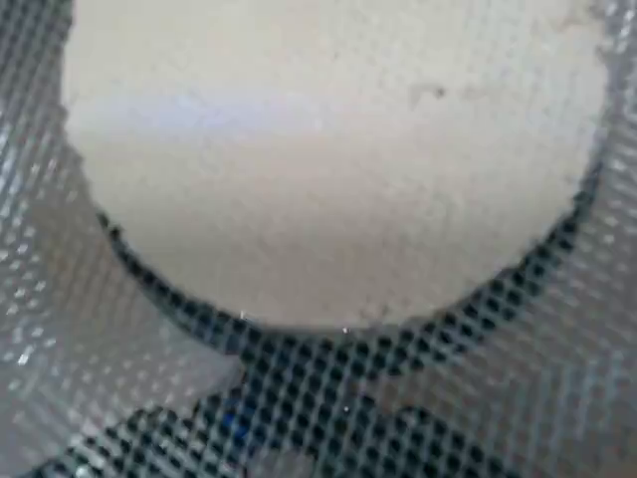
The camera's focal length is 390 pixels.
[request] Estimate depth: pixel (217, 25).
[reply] I'd say 6.1 centimeters.
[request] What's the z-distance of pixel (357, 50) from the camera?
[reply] Roughly 5.9 centimeters from the viewpoint.
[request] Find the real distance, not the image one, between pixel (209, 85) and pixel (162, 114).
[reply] 0.9 centimeters or so.
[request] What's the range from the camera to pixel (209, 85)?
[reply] Pixel (209, 85) sits about 6.1 centimeters away.
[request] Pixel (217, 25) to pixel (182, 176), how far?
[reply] Close to 2.5 centimeters.
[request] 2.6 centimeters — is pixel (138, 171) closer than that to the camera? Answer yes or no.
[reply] No
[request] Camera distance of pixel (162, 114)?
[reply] The camera is 6.1 centimeters from pixel (162, 114).
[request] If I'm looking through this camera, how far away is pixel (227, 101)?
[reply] I'd say 6.0 centimeters.
